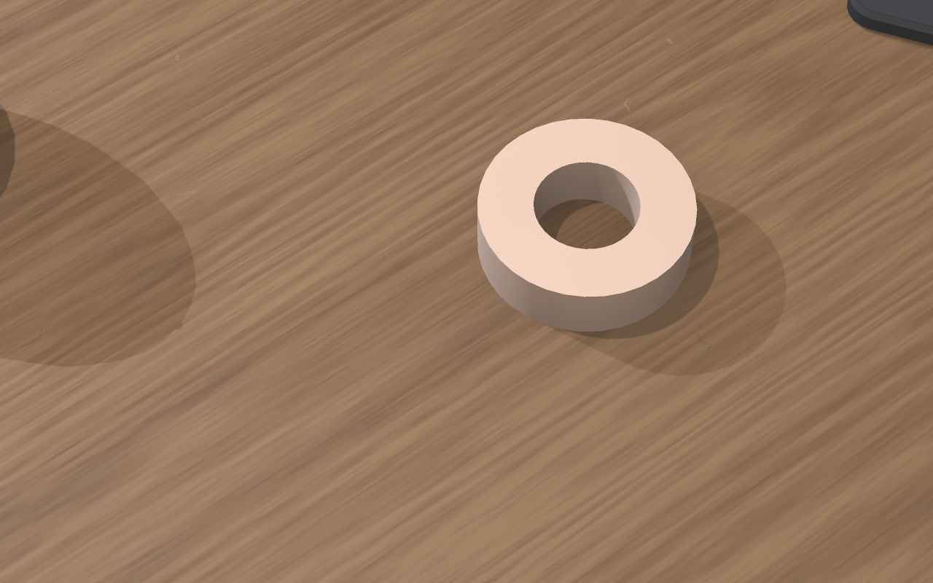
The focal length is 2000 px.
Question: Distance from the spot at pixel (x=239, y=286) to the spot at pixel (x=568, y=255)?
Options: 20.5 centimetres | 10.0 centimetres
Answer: 10.0 centimetres

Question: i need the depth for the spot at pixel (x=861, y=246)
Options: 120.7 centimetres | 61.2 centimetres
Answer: 61.2 centimetres

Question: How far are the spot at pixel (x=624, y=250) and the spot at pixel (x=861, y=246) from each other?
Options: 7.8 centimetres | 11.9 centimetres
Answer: 7.8 centimetres

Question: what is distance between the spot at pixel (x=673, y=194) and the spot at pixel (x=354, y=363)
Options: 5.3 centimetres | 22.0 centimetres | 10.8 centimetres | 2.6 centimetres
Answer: 10.8 centimetres

